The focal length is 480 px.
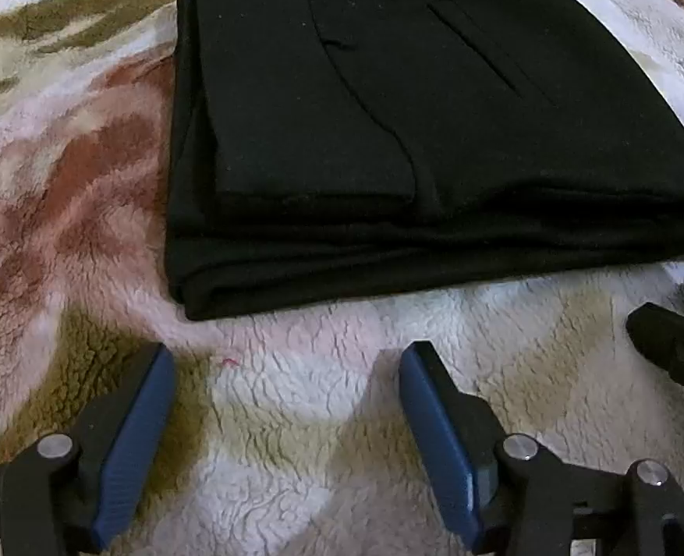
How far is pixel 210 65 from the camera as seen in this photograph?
0.450ft

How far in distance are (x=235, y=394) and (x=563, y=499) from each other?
7.9 cm

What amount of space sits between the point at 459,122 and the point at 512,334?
6.6 centimetres

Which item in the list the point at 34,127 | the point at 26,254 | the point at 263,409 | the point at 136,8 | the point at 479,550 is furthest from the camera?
the point at 136,8

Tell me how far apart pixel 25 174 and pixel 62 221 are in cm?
4.6

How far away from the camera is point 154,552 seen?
0.091 meters

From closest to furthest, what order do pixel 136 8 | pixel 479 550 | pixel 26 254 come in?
pixel 479 550 → pixel 26 254 → pixel 136 8

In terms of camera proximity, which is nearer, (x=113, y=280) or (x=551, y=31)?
(x=113, y=280)

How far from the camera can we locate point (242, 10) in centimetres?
15.7

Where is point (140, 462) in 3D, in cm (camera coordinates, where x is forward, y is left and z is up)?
(8.5, 3.9, -3.8)

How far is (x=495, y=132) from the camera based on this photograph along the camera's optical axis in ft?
0.454

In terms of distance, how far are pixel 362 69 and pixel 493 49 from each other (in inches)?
2.50

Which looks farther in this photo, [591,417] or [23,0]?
[23,0]

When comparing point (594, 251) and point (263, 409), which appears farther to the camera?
point (594, 251)

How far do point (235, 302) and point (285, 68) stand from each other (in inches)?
3.08

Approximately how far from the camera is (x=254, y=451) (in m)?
0.108

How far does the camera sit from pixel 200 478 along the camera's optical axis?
0.337ft

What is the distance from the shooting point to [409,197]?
0.384 ft

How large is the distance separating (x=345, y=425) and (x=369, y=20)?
157 mm

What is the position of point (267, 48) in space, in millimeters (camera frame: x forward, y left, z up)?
(149, 24, 78)

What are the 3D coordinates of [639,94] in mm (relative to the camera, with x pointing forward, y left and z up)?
(167, -131, 73)

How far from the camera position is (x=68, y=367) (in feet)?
0.376

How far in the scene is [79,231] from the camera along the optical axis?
0.136m
